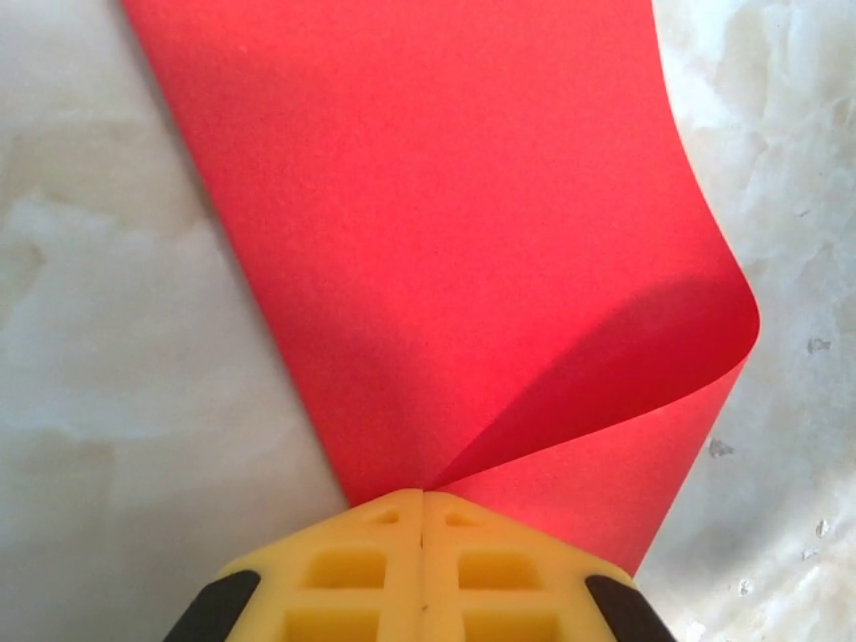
How far the fingers are from the red paper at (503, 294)?
A: 0.043 m
B: 0.085 m
=> A: 0.043 m
